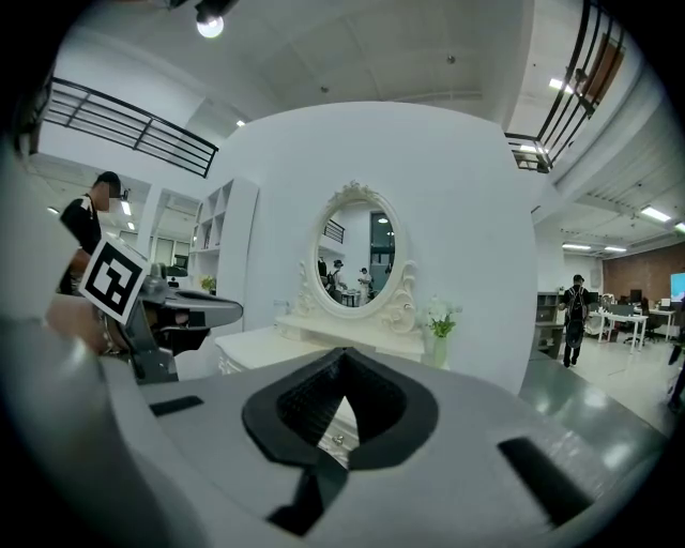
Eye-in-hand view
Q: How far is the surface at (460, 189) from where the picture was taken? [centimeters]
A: Approx. 60.0cm.
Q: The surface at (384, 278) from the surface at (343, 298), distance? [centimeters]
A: Approx. 23.7cm.
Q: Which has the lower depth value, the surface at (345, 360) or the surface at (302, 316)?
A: The surface at (345, 360).
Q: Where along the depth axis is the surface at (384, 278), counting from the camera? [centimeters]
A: Approx. 72.8cm.
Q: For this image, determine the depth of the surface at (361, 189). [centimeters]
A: Approx. 75.4cm.
